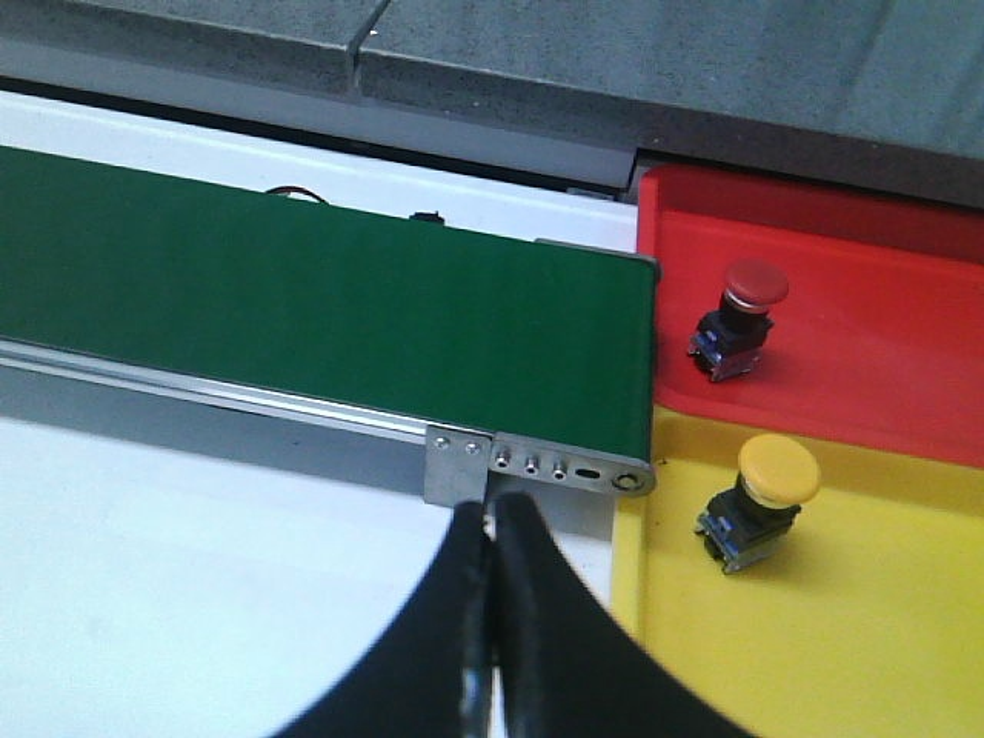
### Which side border of the image, left or right, has more space between it and the red button at (754, 280)?
(a) right (b) left
b

### If you slide a card upward over the picture from the bottom, which of the yellow button at (780, 472) or the red button at (754, 280) disappears sooner?
(a) the red button (b) the yellow button
b

